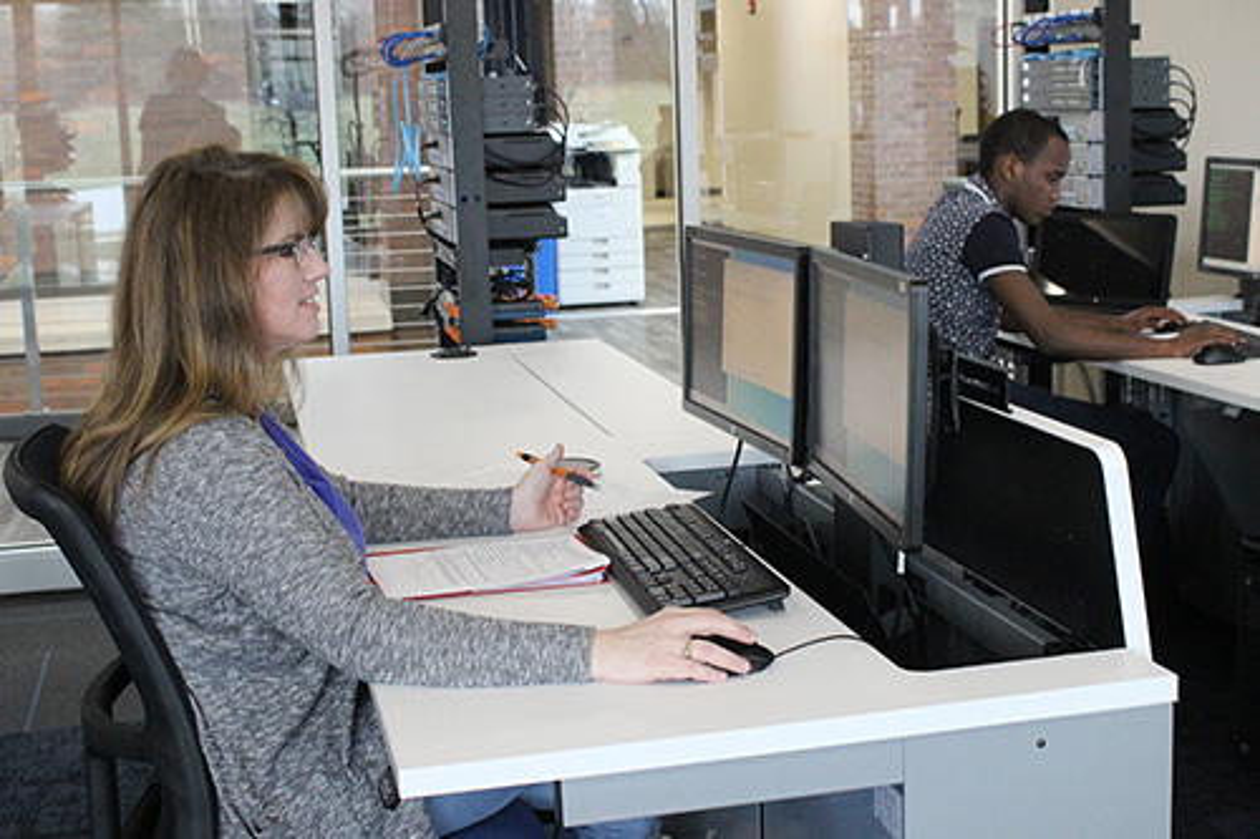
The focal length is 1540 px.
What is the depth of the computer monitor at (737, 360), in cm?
231.2
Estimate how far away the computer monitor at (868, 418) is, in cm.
184.0
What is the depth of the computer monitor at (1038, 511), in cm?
181.0
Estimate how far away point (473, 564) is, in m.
2.05
